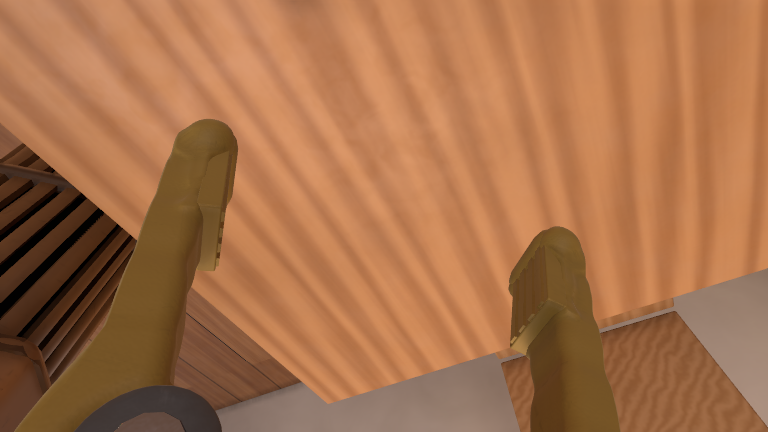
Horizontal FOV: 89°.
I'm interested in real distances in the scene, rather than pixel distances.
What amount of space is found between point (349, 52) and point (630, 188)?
0.307 metres

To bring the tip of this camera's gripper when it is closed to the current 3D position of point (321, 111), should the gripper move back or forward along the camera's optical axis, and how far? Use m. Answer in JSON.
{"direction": "forward", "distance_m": 0.211}

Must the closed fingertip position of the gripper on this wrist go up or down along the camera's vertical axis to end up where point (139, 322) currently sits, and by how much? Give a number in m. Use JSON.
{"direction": "down", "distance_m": 0.020}

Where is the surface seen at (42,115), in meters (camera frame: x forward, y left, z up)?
(0.344, 0.298, 0.088)

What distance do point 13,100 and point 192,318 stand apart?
1.455 metres

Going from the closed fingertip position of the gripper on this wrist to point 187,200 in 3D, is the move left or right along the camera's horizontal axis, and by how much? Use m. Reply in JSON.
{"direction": "left", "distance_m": 0.046}

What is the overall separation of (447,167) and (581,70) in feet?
0.452

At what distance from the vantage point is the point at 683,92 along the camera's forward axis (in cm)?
34.2

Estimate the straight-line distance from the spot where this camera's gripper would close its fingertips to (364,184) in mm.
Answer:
258

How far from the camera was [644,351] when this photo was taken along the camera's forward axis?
0.915m

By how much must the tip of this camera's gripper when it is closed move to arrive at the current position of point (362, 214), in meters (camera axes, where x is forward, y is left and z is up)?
(0.276, 0.023, -0.001)

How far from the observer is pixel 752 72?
1.093ft

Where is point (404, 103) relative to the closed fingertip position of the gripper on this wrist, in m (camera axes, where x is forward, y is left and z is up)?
(0.208, -0.017, 0.096)

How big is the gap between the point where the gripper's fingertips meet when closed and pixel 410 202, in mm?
270

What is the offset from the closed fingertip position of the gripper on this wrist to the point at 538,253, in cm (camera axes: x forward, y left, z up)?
(-0.8, -4.9, -1.4)

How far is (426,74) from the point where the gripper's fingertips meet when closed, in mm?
228

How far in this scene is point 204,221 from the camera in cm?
9.4

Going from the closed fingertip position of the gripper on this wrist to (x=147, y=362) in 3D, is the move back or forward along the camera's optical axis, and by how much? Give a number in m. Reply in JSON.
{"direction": "back", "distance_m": 0.076}

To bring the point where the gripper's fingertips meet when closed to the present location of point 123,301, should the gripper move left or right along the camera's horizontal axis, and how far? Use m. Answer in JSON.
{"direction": "left", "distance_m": 0.045}

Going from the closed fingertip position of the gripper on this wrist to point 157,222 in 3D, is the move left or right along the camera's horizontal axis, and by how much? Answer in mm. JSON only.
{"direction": "left", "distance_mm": 49}
